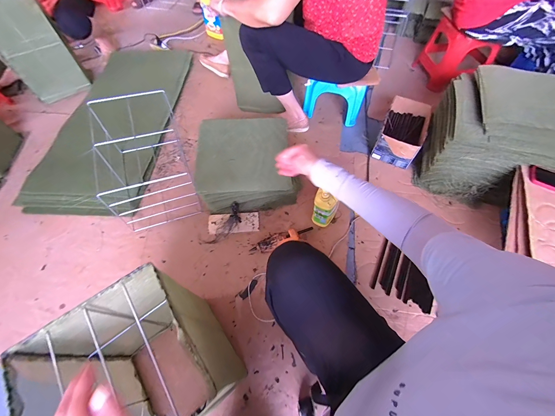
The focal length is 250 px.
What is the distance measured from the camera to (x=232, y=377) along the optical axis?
0.572m

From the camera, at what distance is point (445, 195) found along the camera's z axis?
1.027 m

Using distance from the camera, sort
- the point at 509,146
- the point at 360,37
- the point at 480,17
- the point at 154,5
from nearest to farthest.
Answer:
the point at 509,146
the point at 360,37
the point at 480,17
the point at 154,5

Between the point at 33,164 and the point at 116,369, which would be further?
the point at 33,164

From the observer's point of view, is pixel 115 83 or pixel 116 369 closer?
pixel 116 369

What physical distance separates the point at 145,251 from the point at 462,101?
124.1cm

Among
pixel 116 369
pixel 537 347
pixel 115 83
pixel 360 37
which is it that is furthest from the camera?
pixel 115 83

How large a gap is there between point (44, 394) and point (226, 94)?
1.315 m

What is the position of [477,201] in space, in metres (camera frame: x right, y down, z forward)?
(0.803, -0.025, 1.004)

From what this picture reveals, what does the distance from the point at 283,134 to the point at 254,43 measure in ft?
1.175

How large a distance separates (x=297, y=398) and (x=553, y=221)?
89.7 cm

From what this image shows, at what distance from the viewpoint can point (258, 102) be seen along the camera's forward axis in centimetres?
126.4

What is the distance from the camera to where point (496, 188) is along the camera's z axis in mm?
944

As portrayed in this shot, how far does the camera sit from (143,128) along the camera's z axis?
1123 mm

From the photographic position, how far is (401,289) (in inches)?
33.77

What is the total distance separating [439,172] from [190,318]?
989mm

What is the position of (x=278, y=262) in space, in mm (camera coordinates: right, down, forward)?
(2, 105, 480)

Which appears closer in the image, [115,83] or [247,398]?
[247,398]

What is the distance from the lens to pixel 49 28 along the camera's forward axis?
1.198 meters

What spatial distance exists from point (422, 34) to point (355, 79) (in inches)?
38.82

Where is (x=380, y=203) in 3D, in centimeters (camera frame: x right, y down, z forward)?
(19.3, -0.9, 47.0)

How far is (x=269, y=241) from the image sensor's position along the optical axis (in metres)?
0.919

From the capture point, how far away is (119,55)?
1.483 meters
